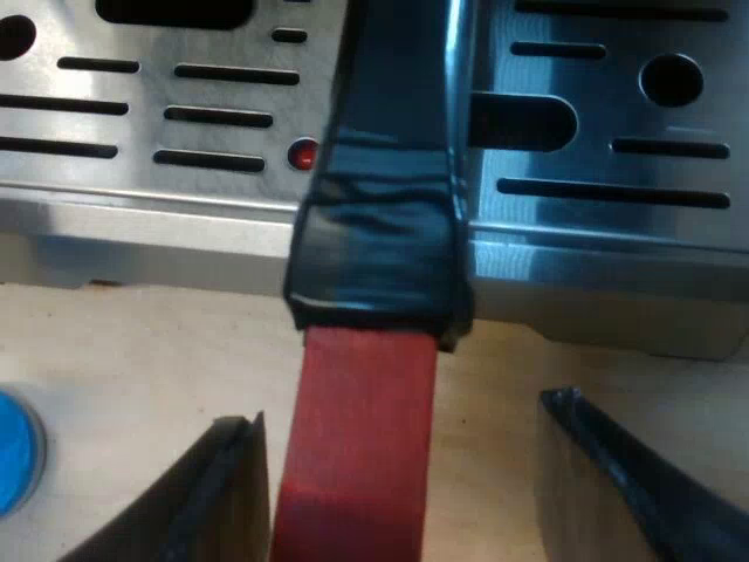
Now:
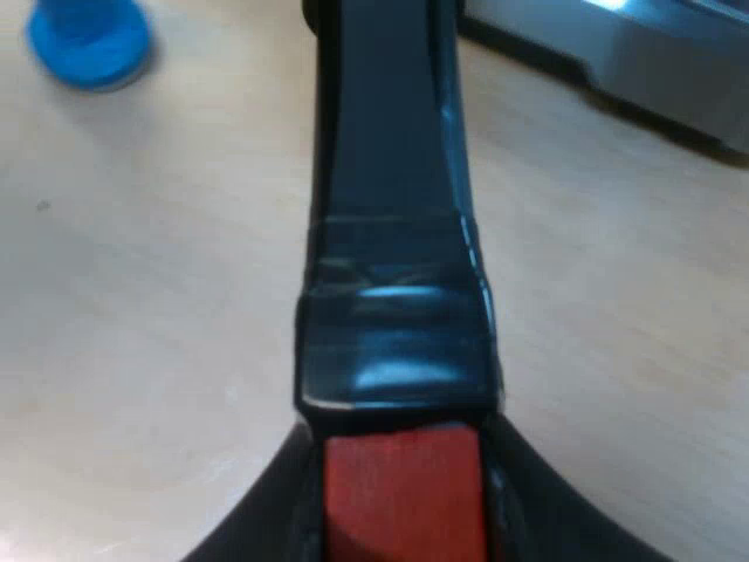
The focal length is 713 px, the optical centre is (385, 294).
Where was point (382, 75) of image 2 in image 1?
moved
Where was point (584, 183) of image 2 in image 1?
hidden
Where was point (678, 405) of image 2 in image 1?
out of view
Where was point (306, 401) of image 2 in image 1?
on the gripper
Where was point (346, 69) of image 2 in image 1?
moved
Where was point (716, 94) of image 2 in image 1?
[698, 317]
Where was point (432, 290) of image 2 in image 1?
moved
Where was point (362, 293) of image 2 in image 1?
moved
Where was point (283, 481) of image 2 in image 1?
on the gripper
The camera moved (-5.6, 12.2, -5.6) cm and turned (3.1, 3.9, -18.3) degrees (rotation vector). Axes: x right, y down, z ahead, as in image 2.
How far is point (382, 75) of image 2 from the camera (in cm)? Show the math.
Same point in image 1: it moved, so can't triangulate
Depth by eye ~ 10.3 cm
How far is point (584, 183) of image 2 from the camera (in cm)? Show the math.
Same point in image 1: hidden, so can't triangulate
Depth by eye ~ 30.8 cm
